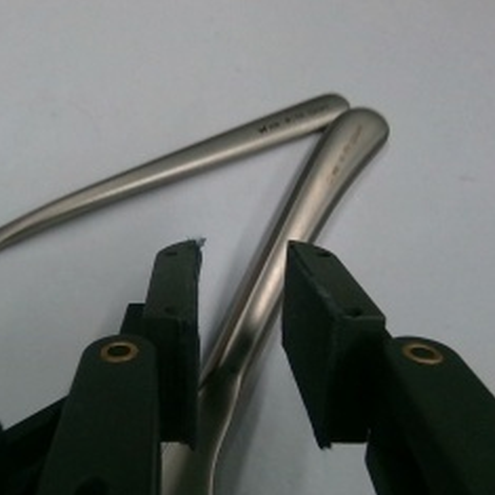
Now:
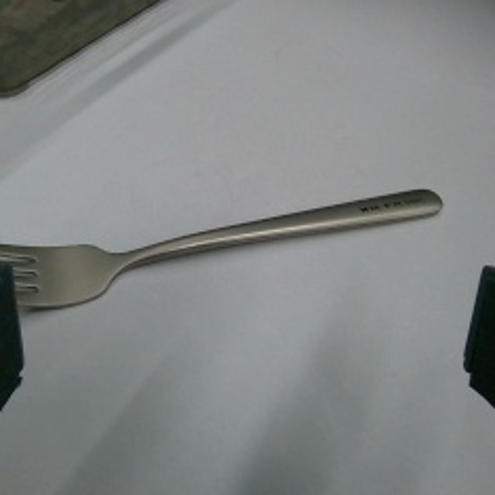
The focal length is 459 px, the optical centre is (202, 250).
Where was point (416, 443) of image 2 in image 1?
hidden
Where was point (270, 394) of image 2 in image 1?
hidden
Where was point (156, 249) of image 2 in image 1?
[23, 220]
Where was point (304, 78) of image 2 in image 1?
out of view
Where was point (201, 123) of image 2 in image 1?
[50, 51]
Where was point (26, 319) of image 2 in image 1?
out of view
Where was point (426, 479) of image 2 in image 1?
hidden
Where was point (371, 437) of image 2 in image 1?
hidden
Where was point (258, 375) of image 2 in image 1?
hidden
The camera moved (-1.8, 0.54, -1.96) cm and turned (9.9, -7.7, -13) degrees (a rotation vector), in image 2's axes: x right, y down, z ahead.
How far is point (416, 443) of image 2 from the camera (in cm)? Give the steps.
Match in image 1: hidden, so can't triangulate
Depth by eye ≈ 13.2 cm
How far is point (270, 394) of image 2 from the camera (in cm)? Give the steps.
Match in image 1: hidden, so can't triangulate
Depth by eye ≈ 13.7 cm
